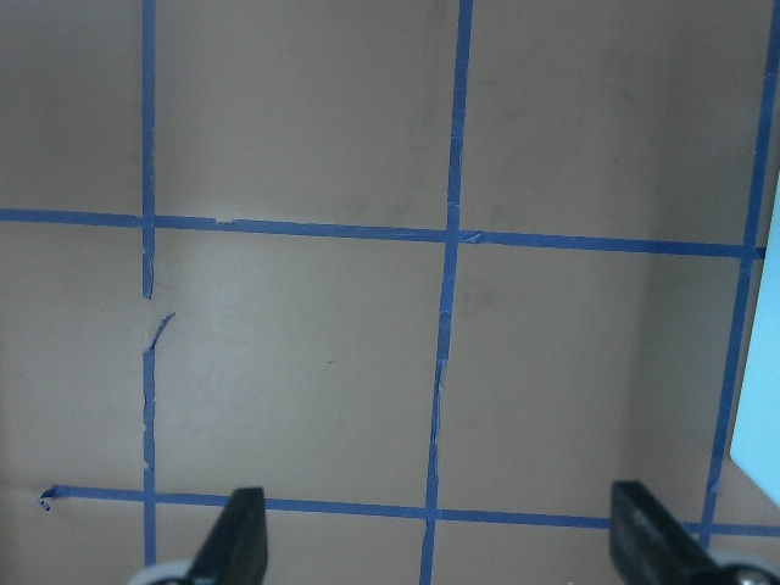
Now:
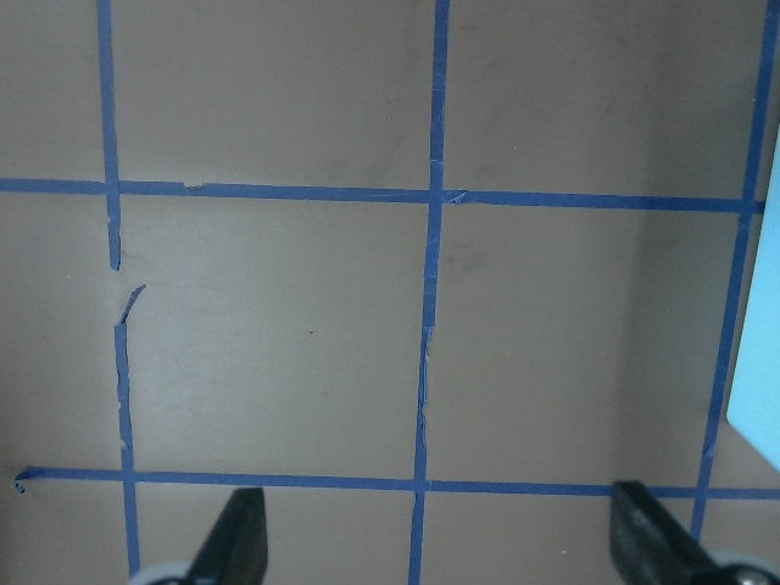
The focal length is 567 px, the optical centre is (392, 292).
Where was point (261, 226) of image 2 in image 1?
[286, 260]
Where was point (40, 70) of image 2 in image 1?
[87, 111]
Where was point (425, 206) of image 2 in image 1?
[442, 245]
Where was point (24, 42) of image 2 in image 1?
[73, 85]
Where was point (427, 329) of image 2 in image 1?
[441, 362]
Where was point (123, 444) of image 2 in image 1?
[146, 465]
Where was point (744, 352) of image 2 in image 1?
[746, 392]
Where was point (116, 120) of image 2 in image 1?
[155, 159]
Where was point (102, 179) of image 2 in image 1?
[139, 214]
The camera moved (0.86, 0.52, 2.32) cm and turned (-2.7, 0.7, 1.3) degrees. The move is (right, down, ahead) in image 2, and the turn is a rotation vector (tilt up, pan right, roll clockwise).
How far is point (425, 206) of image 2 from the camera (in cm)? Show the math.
In image 1: (442, 245)
Lens distortion: small
Corrected for the turn = (442, 245) rotated by (2.7, -0.7, -1.3) degrees = (434, 217)
Shift in y = 217 - 206 = 11 px
Pixels from centre = 217 - 292 = -75 px
Depth = (focal length * move down - pixels from centre * move ahead) / shift = (567 * 0.52 - (-75) * 2.32) / 11 = (294.84 - (-174)) / 11 = 468.84 / 11 = 42.6 cm
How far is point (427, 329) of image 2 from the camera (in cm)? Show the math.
In image 1: (441, 362)
Lens distortion: small
Corrected for the turn = (441, 362) rotated by (2.7, -0.7, -1.3) degrees = (435, 334)
Shift in x = 435 - 427 = 8 px, too small to triangulate
Estimated depth: about 45.3 cm
